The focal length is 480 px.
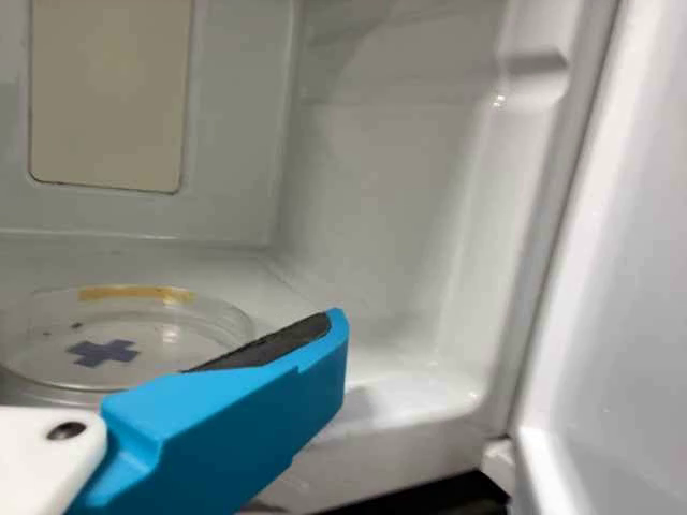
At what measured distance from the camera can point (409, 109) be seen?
0.859 ft

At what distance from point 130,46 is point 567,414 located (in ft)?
1.12

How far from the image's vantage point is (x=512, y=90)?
206mm

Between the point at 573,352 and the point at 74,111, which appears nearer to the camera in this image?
the point at 573,352

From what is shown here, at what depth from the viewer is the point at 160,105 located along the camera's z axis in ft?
1.14

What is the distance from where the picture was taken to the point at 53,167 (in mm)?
331

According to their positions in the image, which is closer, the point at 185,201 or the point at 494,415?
the point at 494,415

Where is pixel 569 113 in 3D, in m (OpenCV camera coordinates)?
(0.085, -0.054, 0.184)

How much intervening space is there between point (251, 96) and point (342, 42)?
0.09m

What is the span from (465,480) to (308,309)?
5.17 inches

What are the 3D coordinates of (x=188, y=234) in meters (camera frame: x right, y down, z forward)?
(-0.121, -0.017, 0.378)

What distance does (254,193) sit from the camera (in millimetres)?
391

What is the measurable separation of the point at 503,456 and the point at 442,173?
0.433 feet

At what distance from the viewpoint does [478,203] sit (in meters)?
0.22

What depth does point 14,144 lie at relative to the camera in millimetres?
319

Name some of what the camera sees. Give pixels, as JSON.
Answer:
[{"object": "petri dish", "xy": [162, 336]}, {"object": "dark cross", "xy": [103, 352]}]

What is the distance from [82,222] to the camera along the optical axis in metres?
0.35

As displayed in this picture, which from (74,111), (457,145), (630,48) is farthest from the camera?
(74,111)
